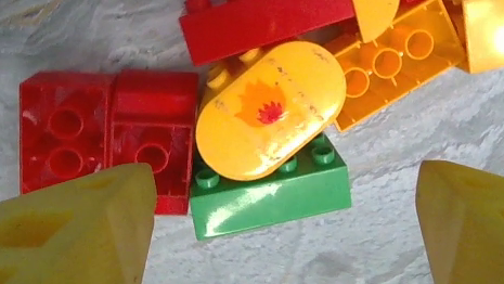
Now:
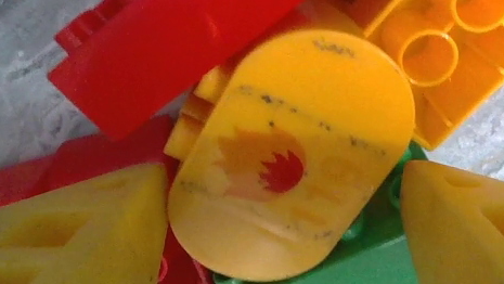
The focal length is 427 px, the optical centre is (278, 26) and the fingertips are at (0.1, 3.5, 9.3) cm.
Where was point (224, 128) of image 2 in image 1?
[253, 78]
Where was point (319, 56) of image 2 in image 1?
[312, 57]
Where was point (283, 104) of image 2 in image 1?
[286, 75]
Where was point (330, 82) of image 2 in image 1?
[312, 71]
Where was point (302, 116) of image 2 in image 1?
[293, 84]
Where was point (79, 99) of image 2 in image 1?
[189, 37]
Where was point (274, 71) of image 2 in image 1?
[289, 56]
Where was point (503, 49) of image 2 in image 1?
[388, 90]
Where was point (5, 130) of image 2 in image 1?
[81, 49]
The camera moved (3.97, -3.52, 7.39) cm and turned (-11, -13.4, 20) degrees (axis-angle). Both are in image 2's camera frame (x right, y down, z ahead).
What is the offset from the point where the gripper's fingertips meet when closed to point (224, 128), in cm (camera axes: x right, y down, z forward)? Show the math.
Match in image 1: (253, 78)
Lens distortion: small
Without the rotation = (253, 78) rotated by (11, 13.4, -20) degrees = (357, -15)
Shift in y = -15 − 128 = -143 px
Pixels from centre = -15 − 26 = -41 px
Depth = (focal length × move down − pixels from centre × move ahead) / shift = (427 × (-3.52) − (-41) × 7.39) / (-143) = (-1503.04 − (-302.99)) / (-143) = -1200.05 / (-143) = 8.4 cm
Right of the camera = (x − centre x) × depth / focal length = (224 − 278) × 8.4 / 427 = -1.1 cm
Down from the camera = (y − centre y) × depth / focal length = (128 − 26) × 8.4 / 427 = 2.0 cm
From the fingertips = (right, down, depth) − fingertips = (-1.1, 2.0, 8.4) − (0.1, 3.5, 9.3) = (-1.2, -1.5, -0.9) cm
If I closed now, would that point be between the fingertips? maybe
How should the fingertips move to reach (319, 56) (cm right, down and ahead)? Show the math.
Match in image 1: (312, 57)
Lens distortion: small
Without the rotation = (312, 57) rotated by (11, 13.4, -20) degrees = (410, -57)
Shift in y = -57 − 56 = -113 px
Pixels from centre = -57 − 26 = -83 px
Depth = (focal length × move down − pixels from centre × move ahead) / shift = (427 × (-3.52) − (-83) × 7.39) / (-113) = (-1503.04 − (-613.37)) / (-113) = -889.67 / (-113) = 7.9 cm
Right of the camera = (x − centre x) × depth / focal length = (319 − 278) × 7.9 / 427 = 0.8 cm
Down from the camera = (y − centre y) × depth / focal length = (56 − 26) × 7.9 / 427 = 0.6 cm
From the fingertips = (right, down, depth) − fingertips = (0.8, 0.6, 7.9) − (0.1, 3.5, 9.3) = (0.7, -2.9, -1.4) cm
If I closed now, would that point be between the fingertips? no
